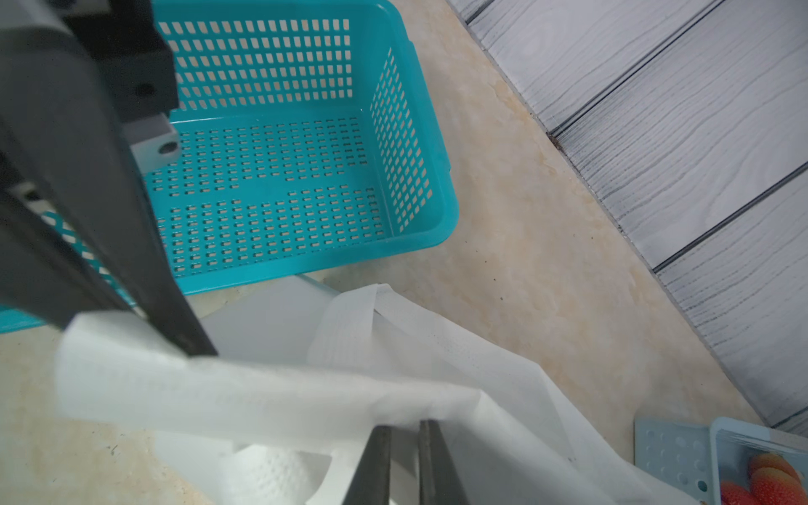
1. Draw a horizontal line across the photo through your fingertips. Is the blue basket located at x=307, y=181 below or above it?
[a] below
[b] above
[b] above
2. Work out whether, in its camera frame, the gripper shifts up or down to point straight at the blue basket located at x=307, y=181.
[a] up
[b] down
[a] up
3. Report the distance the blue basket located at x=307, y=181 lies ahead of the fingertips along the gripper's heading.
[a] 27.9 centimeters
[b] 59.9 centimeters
[a] 27.9 centimeters
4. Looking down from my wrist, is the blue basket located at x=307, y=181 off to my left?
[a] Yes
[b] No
[a] Yes
